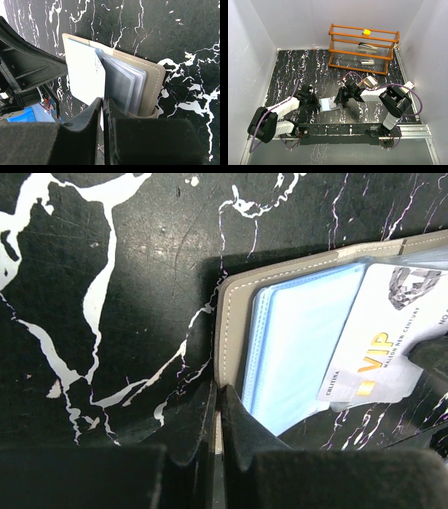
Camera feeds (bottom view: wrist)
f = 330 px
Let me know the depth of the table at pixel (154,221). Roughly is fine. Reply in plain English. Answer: 10 centimetres.
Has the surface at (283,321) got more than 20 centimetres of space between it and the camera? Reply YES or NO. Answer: NO
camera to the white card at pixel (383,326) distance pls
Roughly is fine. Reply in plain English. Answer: Close to 16 centimetres.
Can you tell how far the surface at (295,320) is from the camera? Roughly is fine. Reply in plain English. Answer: The surface at (295,320) sits about 13 centimetres away.
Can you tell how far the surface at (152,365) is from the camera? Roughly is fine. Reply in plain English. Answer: About 13 centimetres from the camera.
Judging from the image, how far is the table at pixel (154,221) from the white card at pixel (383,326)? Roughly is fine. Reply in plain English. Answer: 12 centimetres or so.
